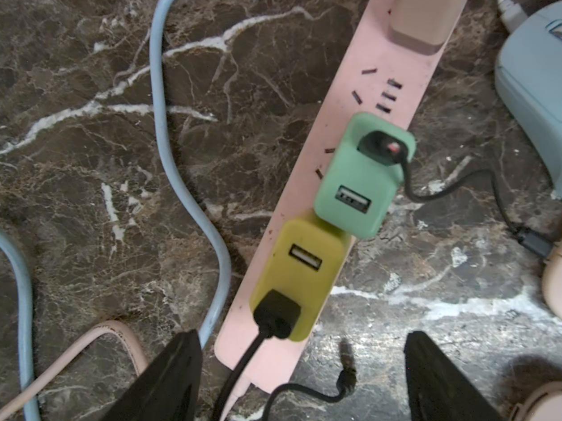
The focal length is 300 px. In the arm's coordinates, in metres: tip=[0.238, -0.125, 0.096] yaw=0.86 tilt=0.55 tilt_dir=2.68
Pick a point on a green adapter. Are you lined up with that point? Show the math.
Green adapter: at (361, 180)
Where the gripper would land: (305, 329)
Offset right in the image ≈ 0.021 m
Offset up in the image ≈ 0.051 m
Image right, in the arm's axes = (cos(yaw), sin(yaw)) = (cos(0.86), sin(0.86)) = (0.652, 0.758)
Image up, in the arm's axes = (-sin(yaw), cos(yaw)) = (-0.758, 0.652)
Move = offset right * image right + offset up * image up = 0.021 * (0.652, 0.758) + 0.051 * (-0.758, 0.652) = (-0.025, 0.049) m
New position = tip + move = (0.238, -0.125) + (-0.025, 0.049) = (0.213, -0.076) m
Length of the move = sqrt((-0.025)^2 + 0.049^2) = 0.055 m
Lined up (within 0.02 m)? 0.055 >= 0.02, so no
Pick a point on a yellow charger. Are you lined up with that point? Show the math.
Yellow charger: at (310, 247)
Where the gripper would land: (305, 329)
Offset right in the image ≈ 0.002 m
Offset up in the image ≈ 0.028 m
Image right, in the arm's axes = (cos(yaw), sin(yaw)) = (cos(0.86), sin(0.86)) = (0.652, 0.758)
Image up, in the arm's axes = (-sin(yaw), cos(yaw)) = (-0.758, 0.652)
Move = offset right * image right + offset up * image up = 0.002 * (0.652, 0.758) + 0.028 * (-0.758, 0.652) = (-0.020, 0.020) m
New position = tip + move = (0.238, -0.125) + (-0.020, 0.020) = (0.218, -0.105) m
Length of the move = sqrt((-0.020)^2 + 0.020^2) = 0.028 m
Lined up (within 0.02 m)? 0.028 >= 0.02, so no
